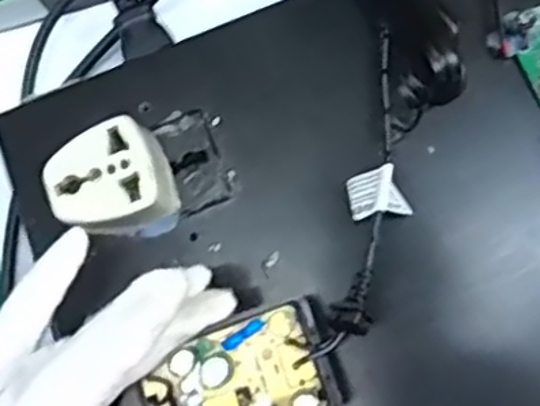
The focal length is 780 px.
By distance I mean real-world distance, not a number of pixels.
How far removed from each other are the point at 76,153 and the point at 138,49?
79 mm

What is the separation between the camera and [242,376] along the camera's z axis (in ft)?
0.841

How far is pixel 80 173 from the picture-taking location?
294mm

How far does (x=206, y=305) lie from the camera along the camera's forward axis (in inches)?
10.02

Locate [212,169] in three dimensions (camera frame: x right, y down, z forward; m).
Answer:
(-0.022, -0.014, 0.319)

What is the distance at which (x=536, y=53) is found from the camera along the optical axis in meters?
0.308

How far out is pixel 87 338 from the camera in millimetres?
232

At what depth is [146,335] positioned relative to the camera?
0.746ft

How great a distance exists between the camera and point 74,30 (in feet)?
1.348

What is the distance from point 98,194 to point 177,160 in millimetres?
40

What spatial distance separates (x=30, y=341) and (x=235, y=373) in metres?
0.072

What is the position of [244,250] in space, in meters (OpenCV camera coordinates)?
(-0.012, 0.023, 0.411)

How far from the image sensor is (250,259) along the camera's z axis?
1.351 feet

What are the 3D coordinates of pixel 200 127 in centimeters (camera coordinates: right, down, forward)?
(-2.8, -3.2, 32.1)

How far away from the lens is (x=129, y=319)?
0.753 ft
